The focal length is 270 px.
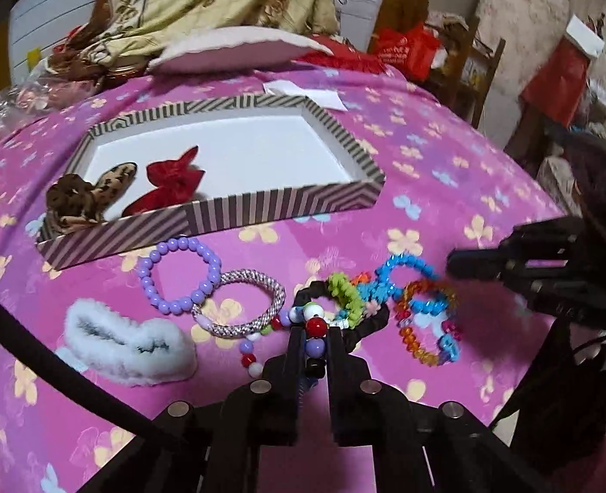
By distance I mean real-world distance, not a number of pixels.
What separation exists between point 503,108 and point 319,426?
1.955 meters

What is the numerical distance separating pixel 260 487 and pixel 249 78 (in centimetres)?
67.1

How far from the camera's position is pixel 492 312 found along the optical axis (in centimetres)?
20.8

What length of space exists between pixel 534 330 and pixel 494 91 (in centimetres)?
169.5

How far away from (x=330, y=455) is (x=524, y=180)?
0.702m

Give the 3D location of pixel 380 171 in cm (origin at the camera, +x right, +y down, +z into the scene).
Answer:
(7.5, -7.5, 24.8)

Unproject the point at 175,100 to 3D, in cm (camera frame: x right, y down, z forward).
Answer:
(-24.0, -27.6, 40.4)

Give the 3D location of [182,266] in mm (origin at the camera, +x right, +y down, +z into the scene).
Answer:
(-94, 14, 192)

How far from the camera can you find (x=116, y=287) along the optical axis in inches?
6.69

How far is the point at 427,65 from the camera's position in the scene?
0.990 meters

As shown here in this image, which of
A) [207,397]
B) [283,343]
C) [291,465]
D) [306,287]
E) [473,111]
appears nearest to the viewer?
[291,465]

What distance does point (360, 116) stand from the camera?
1.450 ft

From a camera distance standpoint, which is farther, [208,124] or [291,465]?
[208,124]

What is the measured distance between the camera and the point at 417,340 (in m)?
0.180

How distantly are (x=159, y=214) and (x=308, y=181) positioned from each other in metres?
0.157

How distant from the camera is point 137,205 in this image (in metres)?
0.200

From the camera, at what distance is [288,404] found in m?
0.071

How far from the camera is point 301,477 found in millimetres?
112

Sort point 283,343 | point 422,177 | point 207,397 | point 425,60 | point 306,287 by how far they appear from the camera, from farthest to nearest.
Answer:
point 425,60
point 422,177
point 306,287
point 283,343
point 207,397

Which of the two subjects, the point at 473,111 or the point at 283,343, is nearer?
the point at 283,343

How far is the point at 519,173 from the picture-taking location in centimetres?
49.4

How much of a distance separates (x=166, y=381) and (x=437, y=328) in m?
0.205

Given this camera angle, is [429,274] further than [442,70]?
No
